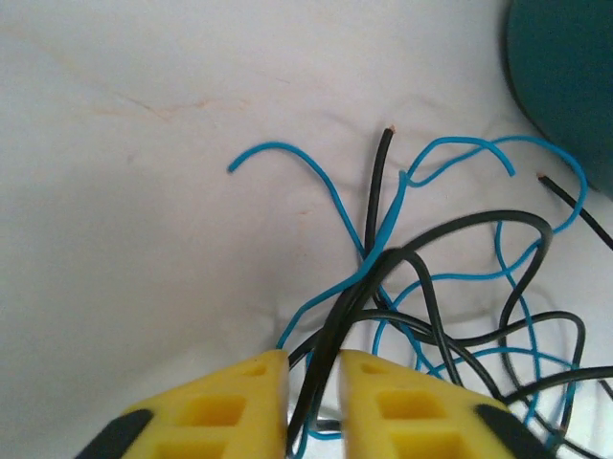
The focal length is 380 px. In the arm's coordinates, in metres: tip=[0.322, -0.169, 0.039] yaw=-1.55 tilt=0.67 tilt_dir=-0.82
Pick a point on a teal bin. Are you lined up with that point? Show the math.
Teal bin: at (558, 38)
Spot straight below the gripper: (313, 368)
Gap right in the image ≈ 0.095 m
Gap up in the image ≈ 0.100 m
Image right, in the arm's axes = (cos(yaw), sin(yaw)) = (cos(-1.55), sin(-1.55)) = (0.021, -1.000)
Image up, in the arm's axes = (-sin(yaw), cos(yaw)) = (1.000, 0.021)
Move = gap right × image right + gap up × image up = 0.095 × (0.021, -1.000) + 0.100 × (1.000, 0.021) = (0.102, -0.093) m
Goal = tip + move = (0.322, -0.169) + (0.102, -0.093) = (0.424, -0.262) m
Distance to move = √(0.102² + (-0.093)²) = 0.138 m
Lined up (within 0.02 m)? 0.138 ≥ 0.02, so no
